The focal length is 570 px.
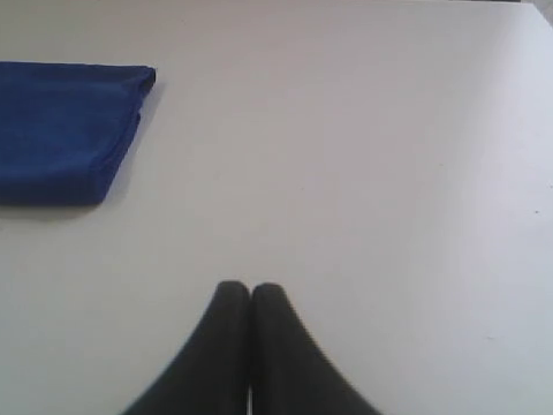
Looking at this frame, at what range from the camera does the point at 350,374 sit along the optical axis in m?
0.285

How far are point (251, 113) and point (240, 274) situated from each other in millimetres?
183

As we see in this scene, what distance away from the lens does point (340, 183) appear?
0.402m

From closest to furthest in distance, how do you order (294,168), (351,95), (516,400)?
(516,400) → (294,168) → (351,95)

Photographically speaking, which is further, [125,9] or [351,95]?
[125,9]

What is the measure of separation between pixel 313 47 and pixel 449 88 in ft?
0.470

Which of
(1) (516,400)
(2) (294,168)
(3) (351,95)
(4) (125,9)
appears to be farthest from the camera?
(4) (125,9)

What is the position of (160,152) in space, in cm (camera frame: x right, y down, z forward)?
(-8.7, -4.1, 42.3)

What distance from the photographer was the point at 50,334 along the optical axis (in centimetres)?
29.4

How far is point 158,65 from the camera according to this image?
1.755 feet

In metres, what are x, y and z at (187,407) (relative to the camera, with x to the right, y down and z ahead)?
(-0.011, 0.025, 0.074)

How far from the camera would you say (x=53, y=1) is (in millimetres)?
650

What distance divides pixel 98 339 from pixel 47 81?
0.911 feet

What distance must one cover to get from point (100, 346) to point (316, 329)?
0.364 ft

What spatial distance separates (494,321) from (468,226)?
0.248 feet

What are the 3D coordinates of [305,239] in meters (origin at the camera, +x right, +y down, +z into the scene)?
(0.018, 0.020, 0.356)

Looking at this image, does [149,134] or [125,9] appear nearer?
[149,134]

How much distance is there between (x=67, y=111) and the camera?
442 millimetres

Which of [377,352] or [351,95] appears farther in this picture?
[351,95]

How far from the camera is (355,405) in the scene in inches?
3.03

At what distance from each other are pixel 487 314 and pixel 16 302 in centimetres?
25.6

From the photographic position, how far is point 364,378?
0.928ft

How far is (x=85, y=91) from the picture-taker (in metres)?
0.465
